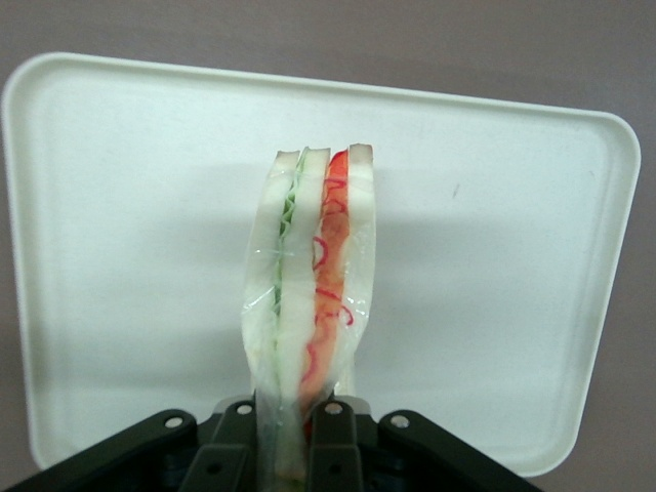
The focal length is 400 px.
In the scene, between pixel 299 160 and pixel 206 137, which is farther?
pixel 206 137

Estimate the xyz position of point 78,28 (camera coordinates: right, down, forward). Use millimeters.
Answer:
(-134, -118, 210)

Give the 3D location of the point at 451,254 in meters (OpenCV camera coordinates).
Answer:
(0.079, 0.002, 0.261)

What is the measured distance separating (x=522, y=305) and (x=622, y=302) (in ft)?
0.257

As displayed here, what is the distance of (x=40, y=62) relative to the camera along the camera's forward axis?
0.209m

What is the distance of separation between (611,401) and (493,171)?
207 millimetres

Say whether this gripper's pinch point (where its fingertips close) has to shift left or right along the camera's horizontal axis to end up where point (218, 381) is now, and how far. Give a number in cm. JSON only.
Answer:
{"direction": "left", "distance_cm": 6.2}

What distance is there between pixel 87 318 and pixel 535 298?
0.293 meters

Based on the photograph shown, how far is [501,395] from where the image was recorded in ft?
0.949

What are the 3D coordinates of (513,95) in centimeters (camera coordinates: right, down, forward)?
(11.2, -9.6, 24.3)

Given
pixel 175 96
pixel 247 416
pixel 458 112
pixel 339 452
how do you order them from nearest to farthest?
pixel 339 452 < pixel 247 416 < pixel 175 96 < pixel 458 112

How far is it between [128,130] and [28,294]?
116 millimetres

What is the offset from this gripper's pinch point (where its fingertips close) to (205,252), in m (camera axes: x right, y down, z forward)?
(-0.064, -0.052, 0.078)

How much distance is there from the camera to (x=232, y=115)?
0.226 metres

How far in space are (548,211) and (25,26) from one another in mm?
322

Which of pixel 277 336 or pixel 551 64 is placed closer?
pixel 277 336

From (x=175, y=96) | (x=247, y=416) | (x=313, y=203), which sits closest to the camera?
(x=247, y=416)

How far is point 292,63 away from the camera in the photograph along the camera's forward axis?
22.5 cm

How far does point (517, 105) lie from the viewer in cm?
24.2

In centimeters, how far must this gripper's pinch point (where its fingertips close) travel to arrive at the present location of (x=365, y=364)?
11.6

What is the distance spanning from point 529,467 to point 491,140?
0.248 m

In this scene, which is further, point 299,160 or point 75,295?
point 75,295

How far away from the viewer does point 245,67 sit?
22.3 cm

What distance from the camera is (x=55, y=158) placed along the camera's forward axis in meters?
0.220

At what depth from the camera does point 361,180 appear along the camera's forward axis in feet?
0.489

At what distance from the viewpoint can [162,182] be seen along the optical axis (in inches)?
9.06

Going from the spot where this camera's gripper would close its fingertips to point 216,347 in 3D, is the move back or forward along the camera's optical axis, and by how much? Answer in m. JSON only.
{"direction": "forward", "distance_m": 0.092}
